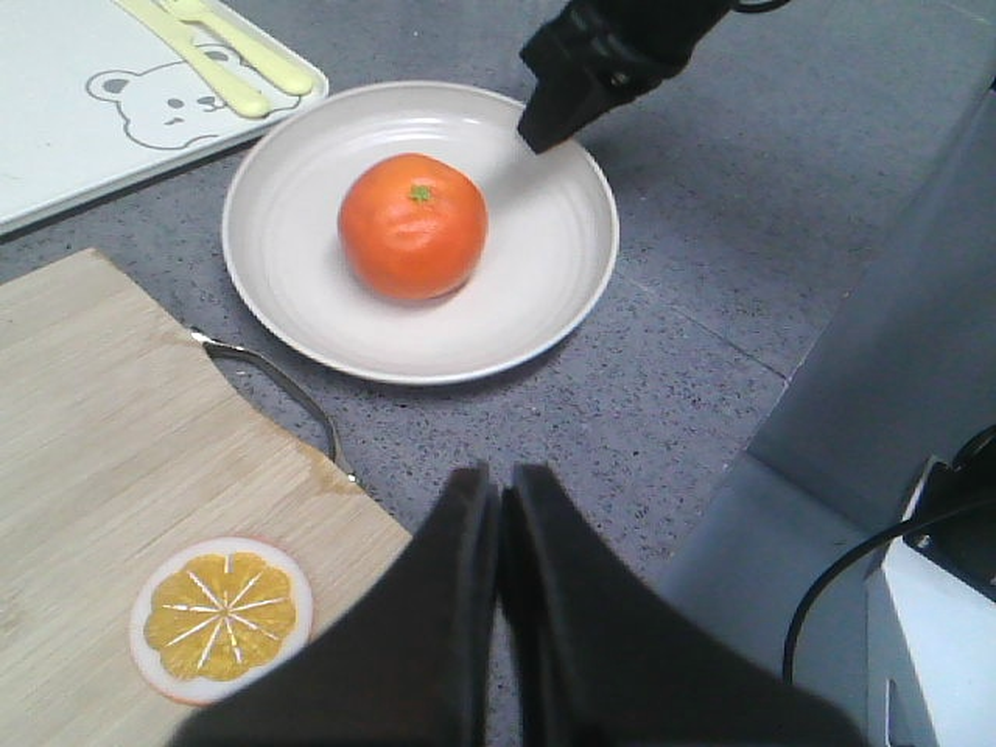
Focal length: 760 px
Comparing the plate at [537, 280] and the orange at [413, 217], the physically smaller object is the orange.
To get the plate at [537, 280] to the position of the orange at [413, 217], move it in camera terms 0.062 m left, 0.025 m up and 0.066 m back.
